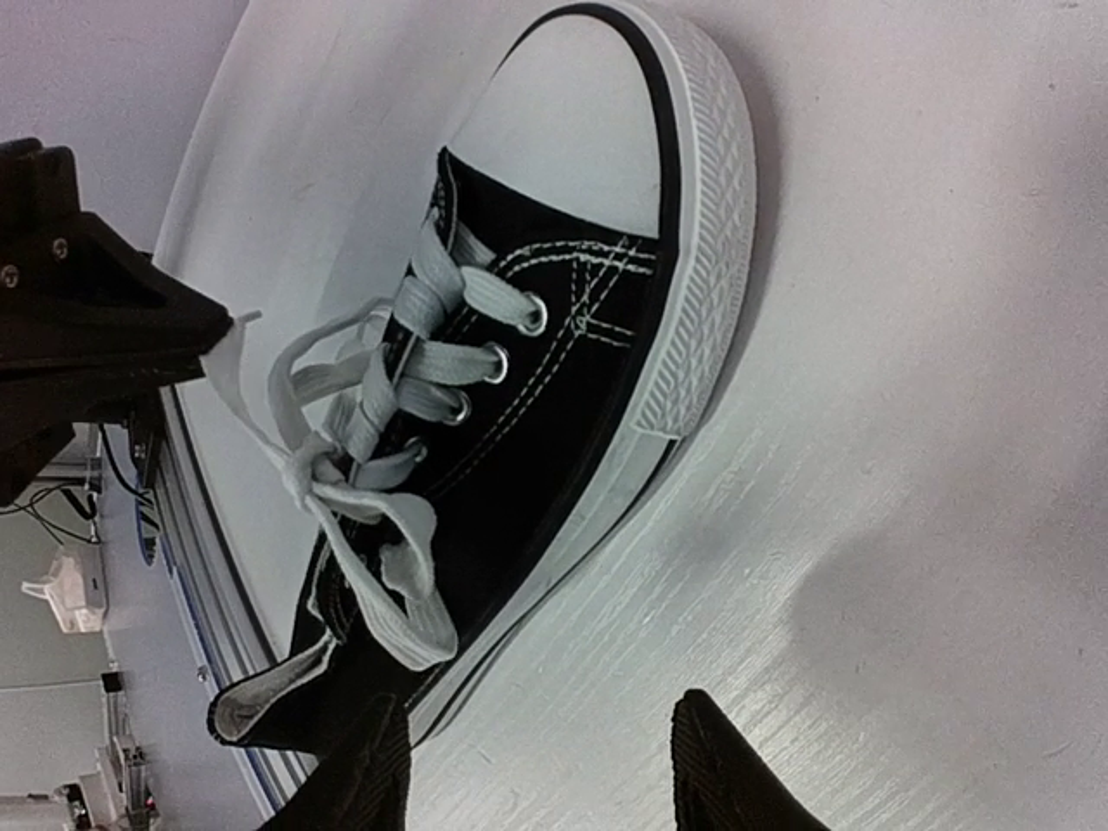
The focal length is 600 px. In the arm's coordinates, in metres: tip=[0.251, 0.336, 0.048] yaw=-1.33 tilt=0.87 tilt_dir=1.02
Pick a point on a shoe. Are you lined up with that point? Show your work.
Shoe: pixel (528, 381)
Where the gripper would land if it went straight down: (689, 647)
Offset right in the picture ≈ -0.022 m
Offset up in the picture ≈ 0.063 m
Picture right, in the arm's axes = (cos(yaw), sin(yaw)) = (cos(-1.33), sin(-1.33)) = (0.238, -0.971)
Picture up, in the arm's axes = (-sin(yaw), cos(yaw)) = (0.971, 0.238)
Move = offset right · picture right + offset up · picture up = -0.022 · (0.238, -0.971) + 0.063 · (0.971, 0.238) = (0.056, 0.036) m
New position = tip + move = (0.251, 0.336) + (0.056, 0.036) = (0.307, 0.372) m
Length of the move = √(0.056² + 0.036²) = 0.067 m
Lined up (within 0.02 m)? 0.067 ≥ 0.02, so no
